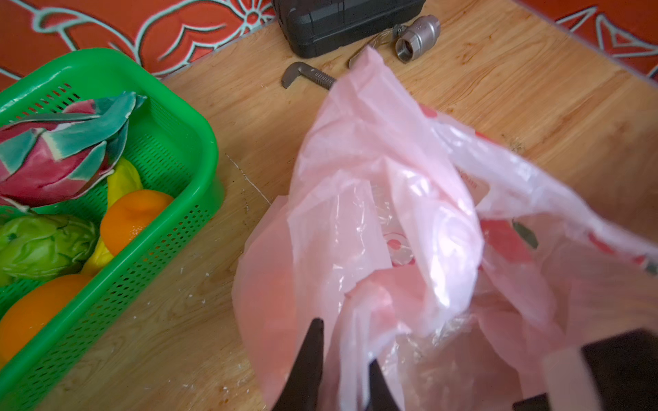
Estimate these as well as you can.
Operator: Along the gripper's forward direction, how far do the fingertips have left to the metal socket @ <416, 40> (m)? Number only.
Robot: 0.345
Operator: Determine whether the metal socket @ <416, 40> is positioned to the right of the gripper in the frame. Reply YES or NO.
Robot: YES
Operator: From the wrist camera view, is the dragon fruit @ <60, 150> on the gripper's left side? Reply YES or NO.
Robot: YES
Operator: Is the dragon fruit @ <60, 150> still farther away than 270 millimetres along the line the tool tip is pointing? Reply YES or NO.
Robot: NO
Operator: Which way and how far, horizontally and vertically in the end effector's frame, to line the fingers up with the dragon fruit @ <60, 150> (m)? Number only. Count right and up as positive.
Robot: (-0.268, 0.025)
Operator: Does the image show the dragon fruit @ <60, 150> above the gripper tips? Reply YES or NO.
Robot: YES
